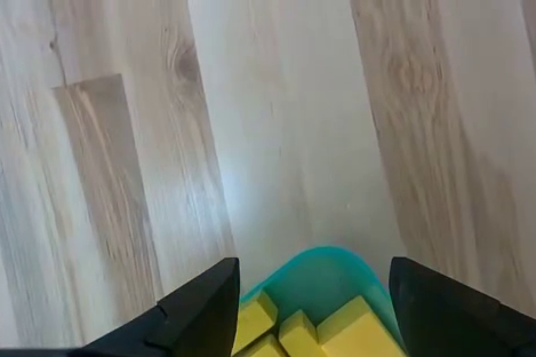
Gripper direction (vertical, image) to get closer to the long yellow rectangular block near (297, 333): down.
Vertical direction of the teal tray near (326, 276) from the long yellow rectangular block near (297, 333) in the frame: up
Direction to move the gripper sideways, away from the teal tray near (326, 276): left.
